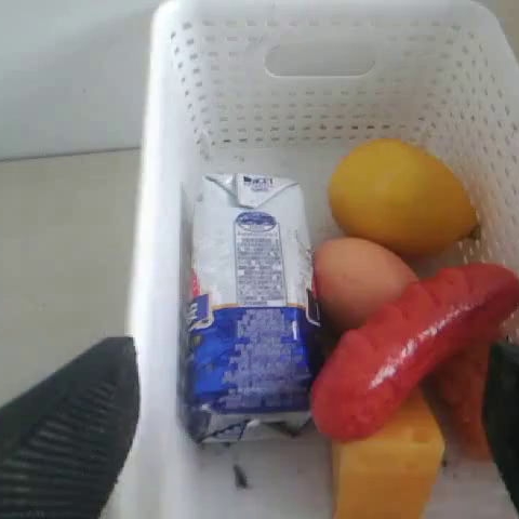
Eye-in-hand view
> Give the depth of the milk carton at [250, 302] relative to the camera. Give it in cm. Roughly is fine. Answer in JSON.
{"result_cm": 19}
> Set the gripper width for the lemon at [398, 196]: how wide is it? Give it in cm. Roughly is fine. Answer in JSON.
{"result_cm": 7}
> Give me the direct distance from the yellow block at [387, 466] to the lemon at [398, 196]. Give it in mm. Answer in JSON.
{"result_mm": 107}
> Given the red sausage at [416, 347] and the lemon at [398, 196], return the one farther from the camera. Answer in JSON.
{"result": "lemon"}
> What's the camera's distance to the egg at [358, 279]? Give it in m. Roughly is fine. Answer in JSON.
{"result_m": 0.21}
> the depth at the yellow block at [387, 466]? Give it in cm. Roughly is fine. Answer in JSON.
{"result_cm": 17}
